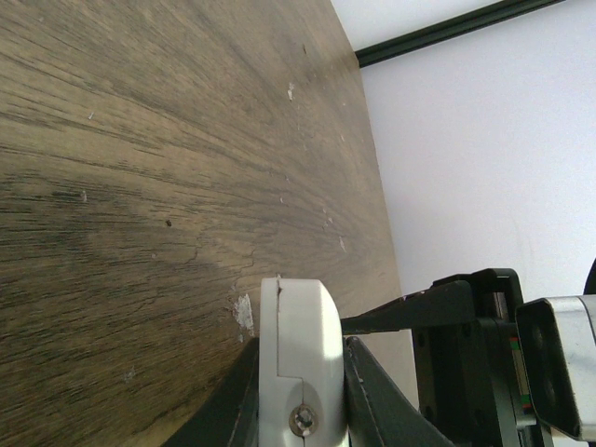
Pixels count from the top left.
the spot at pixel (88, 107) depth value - 0.105 m
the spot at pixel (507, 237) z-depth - 0.715 m
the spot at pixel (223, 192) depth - 0.166 m
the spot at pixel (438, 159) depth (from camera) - 0.767 m
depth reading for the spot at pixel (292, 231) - 0.238 m
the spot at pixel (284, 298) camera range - 0.077 m
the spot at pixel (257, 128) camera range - 0.217 m
